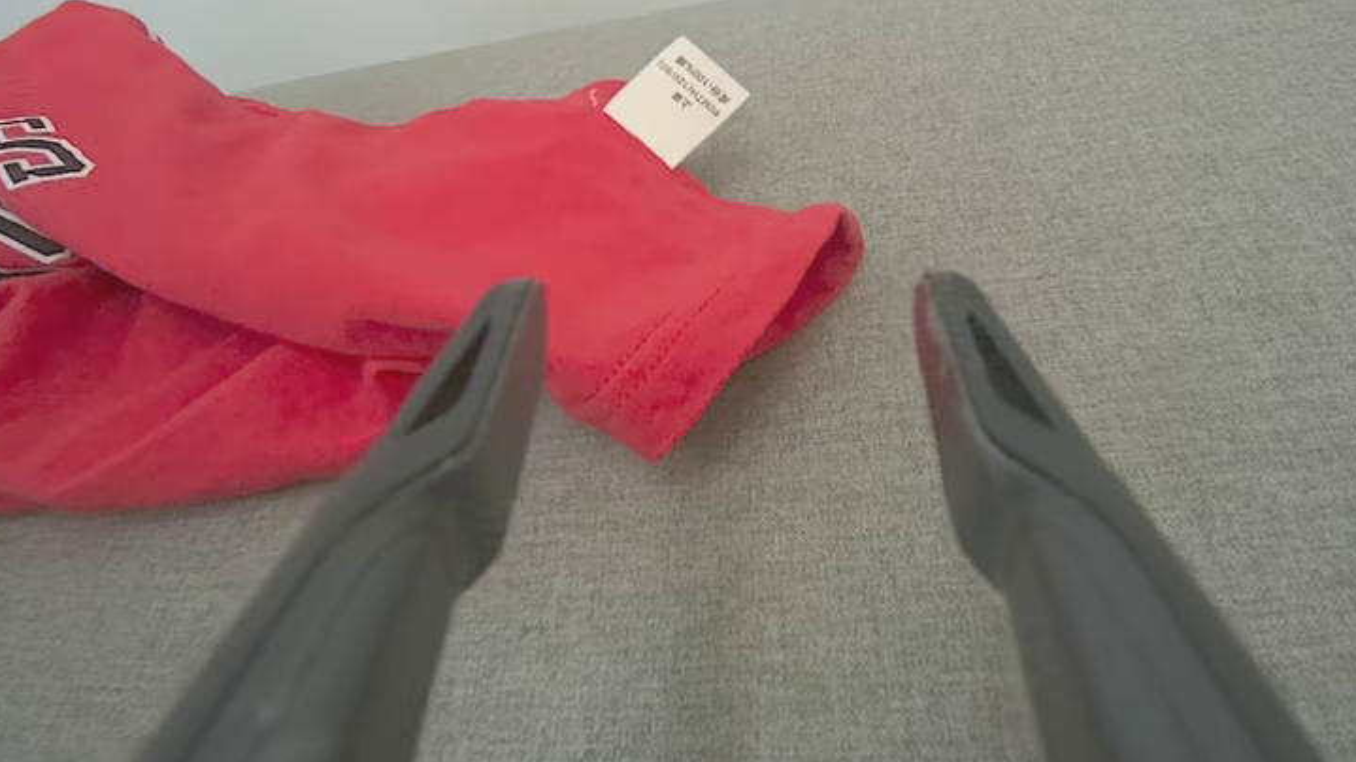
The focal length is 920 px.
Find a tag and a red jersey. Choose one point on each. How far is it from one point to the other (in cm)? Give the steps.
Tag: pixel (678, 100), depth ≈ 24.7 cm
Red jersey: pixel (347, 249), depth ≈ 21.5 cm
Gap across the image ≈ 8.5 cm
Depth gap = 24.7 - 21.5 = 3.2 cm
Total distance = sqrt(gap across the image^2 + depth gap^2) = sqrt(8.5^2 + 3.2^2) = 9.1 cm
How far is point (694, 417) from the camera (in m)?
0.19
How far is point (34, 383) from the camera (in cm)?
23.1
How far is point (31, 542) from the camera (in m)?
0.22
